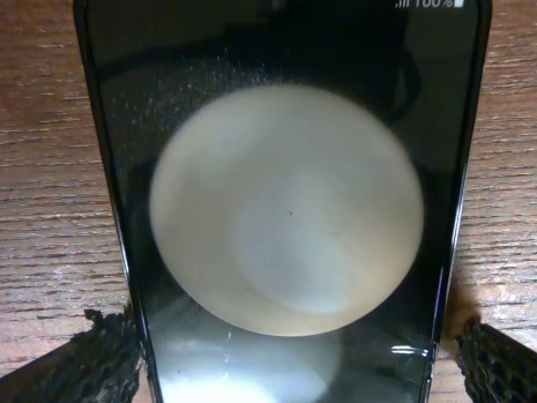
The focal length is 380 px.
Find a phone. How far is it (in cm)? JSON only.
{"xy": [392, 52], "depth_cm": 7.1}
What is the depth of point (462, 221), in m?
0.087
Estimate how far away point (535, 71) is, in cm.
7.5
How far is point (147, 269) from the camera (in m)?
0.087
